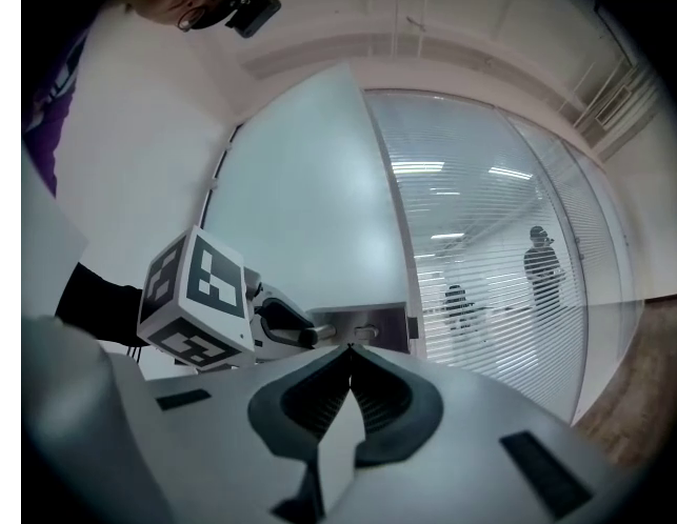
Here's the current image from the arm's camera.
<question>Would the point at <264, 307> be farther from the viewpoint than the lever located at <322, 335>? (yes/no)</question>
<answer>no</answer>
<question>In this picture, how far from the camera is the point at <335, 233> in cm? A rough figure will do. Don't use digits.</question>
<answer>fifty-five centimetres</answer>
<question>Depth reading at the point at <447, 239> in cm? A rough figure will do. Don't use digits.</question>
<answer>fifty centimetres</answer>
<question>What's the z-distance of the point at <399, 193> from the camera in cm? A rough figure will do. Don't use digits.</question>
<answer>fifty-three centimetres</answer>
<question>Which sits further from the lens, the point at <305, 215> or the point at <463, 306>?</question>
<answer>the point at <305, 215></answer>
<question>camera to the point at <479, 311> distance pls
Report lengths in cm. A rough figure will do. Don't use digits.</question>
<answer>forty-three centimetres</answer>
